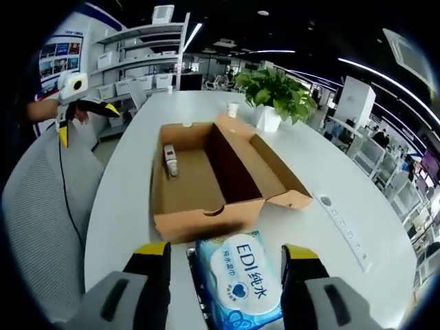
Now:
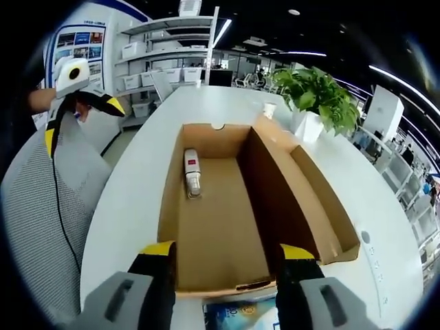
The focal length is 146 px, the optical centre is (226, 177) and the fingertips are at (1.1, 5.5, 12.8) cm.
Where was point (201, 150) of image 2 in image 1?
[176, 144]
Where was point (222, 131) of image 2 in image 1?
[191, 128]
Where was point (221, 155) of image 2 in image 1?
[192, 147]
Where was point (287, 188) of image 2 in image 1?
[242, 167]
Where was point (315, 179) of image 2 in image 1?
[270, 159]
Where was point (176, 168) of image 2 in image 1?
[159, 155]
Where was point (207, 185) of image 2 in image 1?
[183, 169]
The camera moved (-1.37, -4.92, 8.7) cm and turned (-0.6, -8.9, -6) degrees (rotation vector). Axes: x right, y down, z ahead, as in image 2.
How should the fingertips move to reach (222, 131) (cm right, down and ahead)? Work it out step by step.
In image 1: (191, 128)
Lens distortion: small
Corrected for the turn = (191, 128) rotated by (0.6, 8.9, 6) degrees = (219, 125)
Parallax in y = 125 - 131 = -6 px, too small to triangulate
Depth ≈ 30.4 cm
Right of the camera ≈ -0.9 cm
Down from the camera ≈ -10.0 cm
From the fingertips = (right, down, depth) - fingertips = (-0.9, -10.0, 30.4) - (1.1, 5.5, 12.8) = (-2.0, -15.5, 17.6) cm
If I closed now, would that point be between the fingertips? no
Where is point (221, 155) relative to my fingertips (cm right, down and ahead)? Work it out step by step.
In image 1: (192, 147)
Lens distortion: too large to triangulate
Depth ≈ 34.9 cm
Right of the camera = (x - centre x) · depth / focal length = (221 - 226) · 34.9 / 146 = -1.2 cm
Down from the camera = (y - centre y) · depth / focal length = (155 - 177) · 34.9 / 146 = -5.3 cm
From the fingertips = (right, down, depth) - fingertips = (-1.2, -5.3, 34.9) - (1.1, 5.5, 12.8) = (-2.3, -10.8, 22.1) cm
If I closed now, would that point be between the fingertips? no
